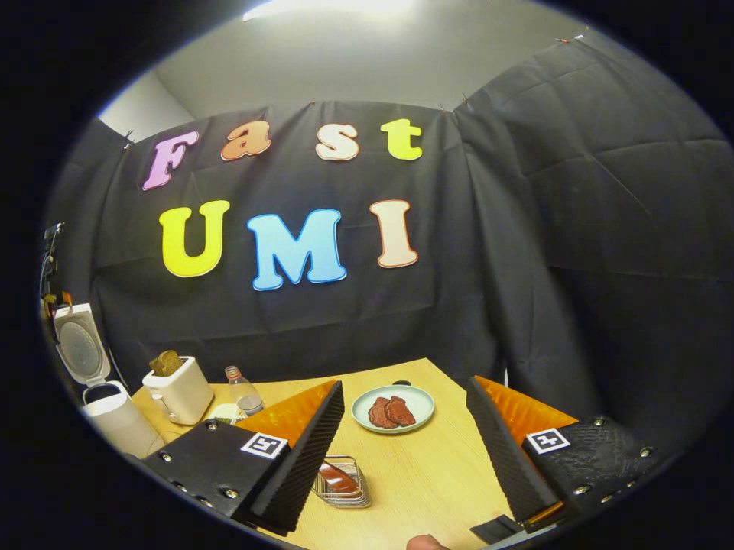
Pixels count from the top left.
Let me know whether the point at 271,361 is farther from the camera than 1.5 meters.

no

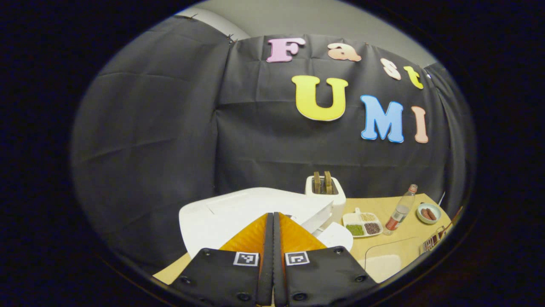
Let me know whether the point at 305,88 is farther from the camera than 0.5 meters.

yes

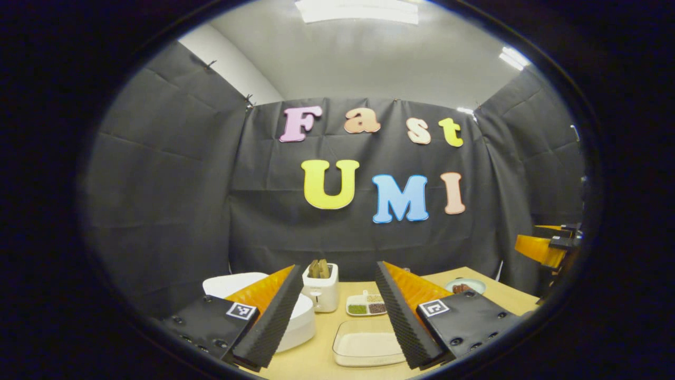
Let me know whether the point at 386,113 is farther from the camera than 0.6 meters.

yes

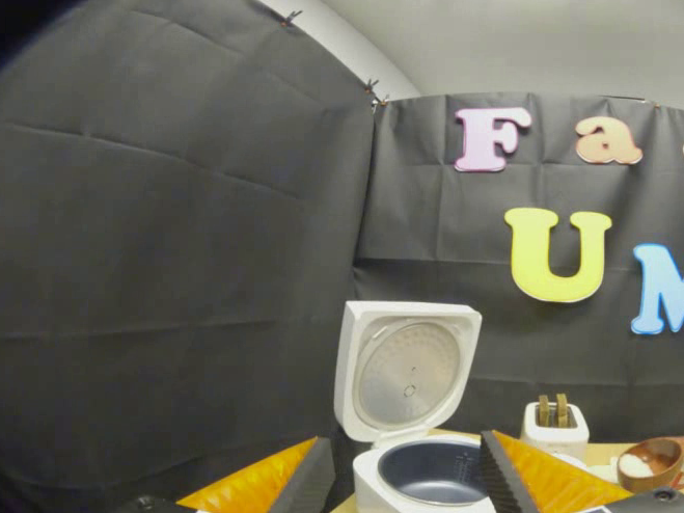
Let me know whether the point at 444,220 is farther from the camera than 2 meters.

no

